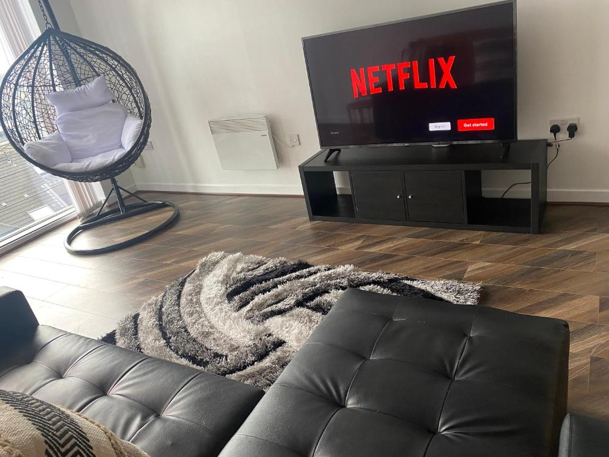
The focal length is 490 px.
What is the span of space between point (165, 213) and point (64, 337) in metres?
2.40

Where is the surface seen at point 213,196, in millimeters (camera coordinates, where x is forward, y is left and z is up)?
(4430, 820, 293)

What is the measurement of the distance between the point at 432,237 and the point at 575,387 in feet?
4.35

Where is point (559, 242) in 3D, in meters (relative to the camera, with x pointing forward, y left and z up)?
(2.56, -1.33, -0.07)

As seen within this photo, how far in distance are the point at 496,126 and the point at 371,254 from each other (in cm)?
99

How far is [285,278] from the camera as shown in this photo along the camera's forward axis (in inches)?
105

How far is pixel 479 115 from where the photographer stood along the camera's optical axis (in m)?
2.73

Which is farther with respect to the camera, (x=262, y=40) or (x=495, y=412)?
(x=262, y=40)

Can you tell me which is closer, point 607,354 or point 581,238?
point 607,354

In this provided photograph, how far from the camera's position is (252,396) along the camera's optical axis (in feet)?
4.49

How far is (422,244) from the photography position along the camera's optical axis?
2832 millimetres

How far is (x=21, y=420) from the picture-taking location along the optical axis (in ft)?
2.22

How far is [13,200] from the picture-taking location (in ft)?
13.7

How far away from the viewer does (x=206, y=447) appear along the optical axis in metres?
1.22

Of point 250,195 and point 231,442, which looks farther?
point 250,195

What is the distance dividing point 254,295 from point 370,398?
1.38 m

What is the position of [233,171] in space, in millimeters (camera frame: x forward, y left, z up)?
(4258, 618, 494)

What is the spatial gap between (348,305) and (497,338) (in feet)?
1.64

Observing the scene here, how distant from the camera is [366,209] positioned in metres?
3.18

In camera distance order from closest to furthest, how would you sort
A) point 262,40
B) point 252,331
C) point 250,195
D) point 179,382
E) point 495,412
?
point 495,412, point 179,382, point 252,331, point 262,40, point 250,195

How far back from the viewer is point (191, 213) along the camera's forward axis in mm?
4066

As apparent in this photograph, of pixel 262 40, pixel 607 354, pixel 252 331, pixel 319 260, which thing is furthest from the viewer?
pixel 262 40

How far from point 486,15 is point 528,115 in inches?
26.4
